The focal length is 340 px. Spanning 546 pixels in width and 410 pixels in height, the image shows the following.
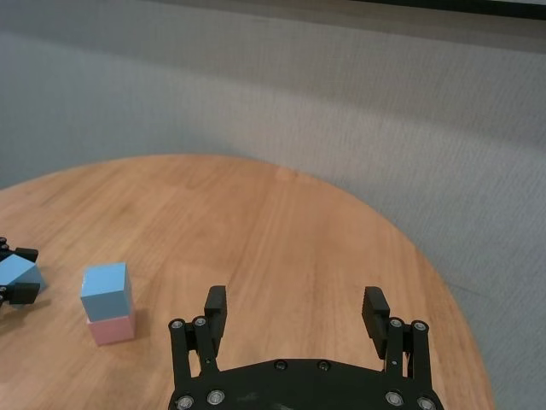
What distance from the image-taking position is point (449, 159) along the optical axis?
42.2 cm

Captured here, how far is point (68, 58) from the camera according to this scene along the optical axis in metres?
0.636

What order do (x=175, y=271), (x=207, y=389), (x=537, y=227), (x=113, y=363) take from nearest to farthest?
(x=207, y=389) → (x=113, y=363) → (x=175, y=271) → (x=537, y=227)

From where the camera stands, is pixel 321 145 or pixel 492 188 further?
pixel 321 145

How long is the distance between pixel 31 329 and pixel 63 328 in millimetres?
26

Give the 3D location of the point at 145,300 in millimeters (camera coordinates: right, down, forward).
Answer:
(-120, 88, 315)

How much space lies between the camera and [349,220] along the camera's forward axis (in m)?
0.435

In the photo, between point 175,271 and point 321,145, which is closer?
point 175,271

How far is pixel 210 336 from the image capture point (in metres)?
0.135

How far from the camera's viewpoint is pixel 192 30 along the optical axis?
0.494m

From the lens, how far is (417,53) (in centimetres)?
38.0

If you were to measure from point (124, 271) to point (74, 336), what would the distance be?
78 mm

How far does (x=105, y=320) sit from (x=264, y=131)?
357 mm

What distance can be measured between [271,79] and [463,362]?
40.3 cm

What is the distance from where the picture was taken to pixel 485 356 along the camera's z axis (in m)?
0.546

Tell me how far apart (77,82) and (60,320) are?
0.544 m

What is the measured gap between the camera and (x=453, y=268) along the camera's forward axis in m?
0.494

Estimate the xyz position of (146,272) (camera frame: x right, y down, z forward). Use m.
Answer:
(-0.130, 0.067, 0.344)

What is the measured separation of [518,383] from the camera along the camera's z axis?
21.43 inches

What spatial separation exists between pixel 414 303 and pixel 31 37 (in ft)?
2.660

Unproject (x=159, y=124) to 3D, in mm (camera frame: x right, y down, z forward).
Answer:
(-209, -153, 620)

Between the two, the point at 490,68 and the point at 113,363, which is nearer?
the point at 113,363

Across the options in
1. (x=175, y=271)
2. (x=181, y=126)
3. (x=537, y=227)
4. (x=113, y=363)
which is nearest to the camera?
(x=113, y=363)
